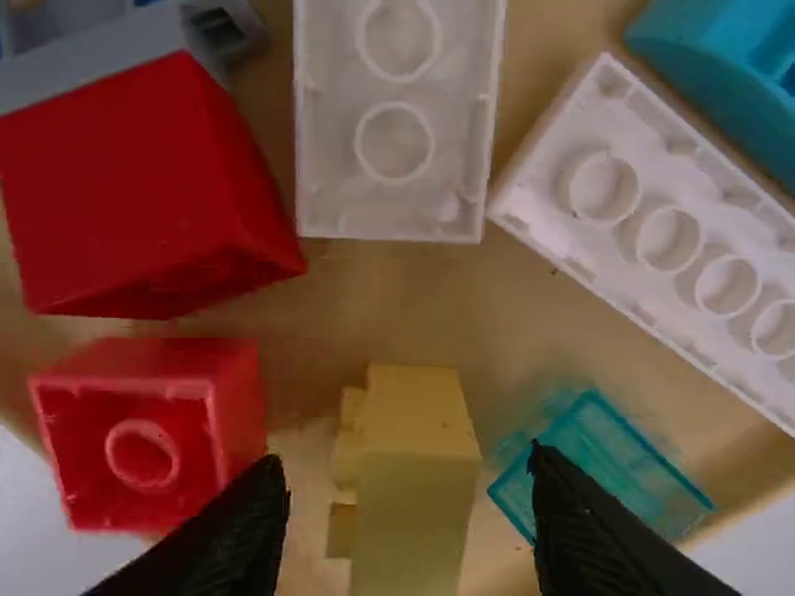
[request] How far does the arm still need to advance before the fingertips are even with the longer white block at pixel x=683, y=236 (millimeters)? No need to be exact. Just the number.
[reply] 12
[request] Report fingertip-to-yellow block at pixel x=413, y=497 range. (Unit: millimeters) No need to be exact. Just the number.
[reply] 20
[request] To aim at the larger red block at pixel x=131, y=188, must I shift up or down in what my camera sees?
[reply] up
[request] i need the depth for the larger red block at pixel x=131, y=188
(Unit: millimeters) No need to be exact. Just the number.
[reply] 66
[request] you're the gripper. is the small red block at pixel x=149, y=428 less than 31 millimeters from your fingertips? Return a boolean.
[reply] False
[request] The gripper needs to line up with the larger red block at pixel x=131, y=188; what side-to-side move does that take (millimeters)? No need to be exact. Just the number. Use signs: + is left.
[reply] +38
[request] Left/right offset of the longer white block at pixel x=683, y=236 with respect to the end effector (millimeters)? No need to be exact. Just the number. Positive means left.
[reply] -49
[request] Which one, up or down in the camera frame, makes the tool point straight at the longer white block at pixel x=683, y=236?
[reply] up
